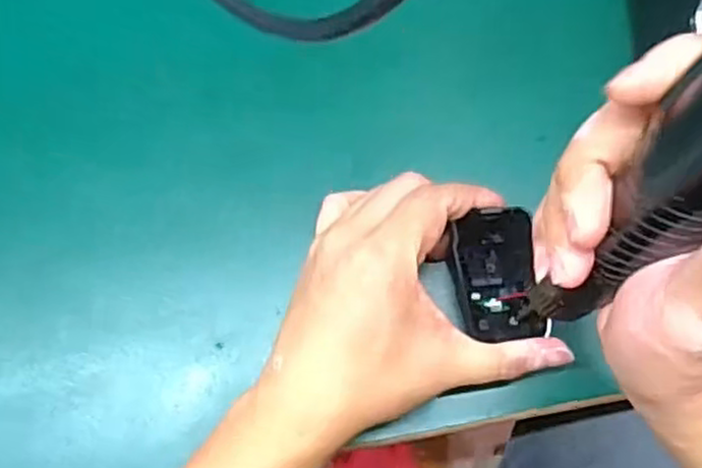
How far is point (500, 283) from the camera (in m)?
0.38
